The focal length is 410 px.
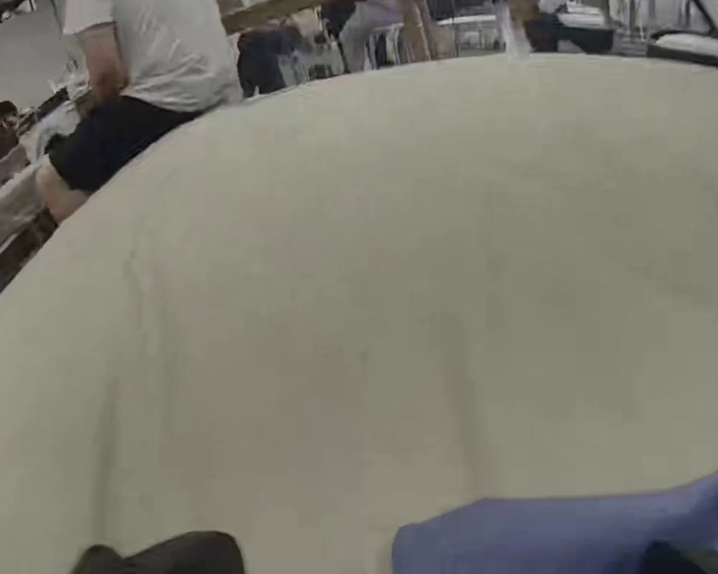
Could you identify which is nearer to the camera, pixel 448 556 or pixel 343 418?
pixel 448 556

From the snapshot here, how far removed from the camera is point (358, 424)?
0.15 meters

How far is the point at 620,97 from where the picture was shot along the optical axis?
1.286 feet

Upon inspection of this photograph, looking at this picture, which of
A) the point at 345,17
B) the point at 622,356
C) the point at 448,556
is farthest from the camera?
the point at 345,17

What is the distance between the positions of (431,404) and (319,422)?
0.149 feet

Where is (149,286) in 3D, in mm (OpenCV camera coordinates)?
(-164, -5, 302)

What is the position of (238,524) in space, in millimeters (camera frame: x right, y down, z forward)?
(-48, 84, 132)

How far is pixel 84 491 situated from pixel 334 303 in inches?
6.48

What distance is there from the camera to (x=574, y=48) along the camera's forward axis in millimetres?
2605

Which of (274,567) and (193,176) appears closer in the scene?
(274,567)

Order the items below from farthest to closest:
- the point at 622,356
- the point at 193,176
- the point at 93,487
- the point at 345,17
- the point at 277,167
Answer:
the point at 345,17, the point at 193,176, the point at 277,167, the point at 93,487, the point at 622,356

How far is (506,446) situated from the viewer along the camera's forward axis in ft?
0.41

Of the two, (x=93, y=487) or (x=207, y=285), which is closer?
(x=93, y=487)

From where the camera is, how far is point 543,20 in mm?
2605

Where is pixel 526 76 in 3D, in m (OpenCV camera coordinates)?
(0.222, -0.313, 0.518)

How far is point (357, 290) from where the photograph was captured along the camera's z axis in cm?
21.7

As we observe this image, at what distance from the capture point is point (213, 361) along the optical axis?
208 mm

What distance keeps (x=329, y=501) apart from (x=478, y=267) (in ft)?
0.44

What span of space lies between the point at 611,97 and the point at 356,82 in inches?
17.05

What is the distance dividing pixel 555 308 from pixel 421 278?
7.0 centimetres

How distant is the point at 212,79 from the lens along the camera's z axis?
45.12 inches

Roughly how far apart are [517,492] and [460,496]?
0.74 inches

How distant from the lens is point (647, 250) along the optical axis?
0.18m
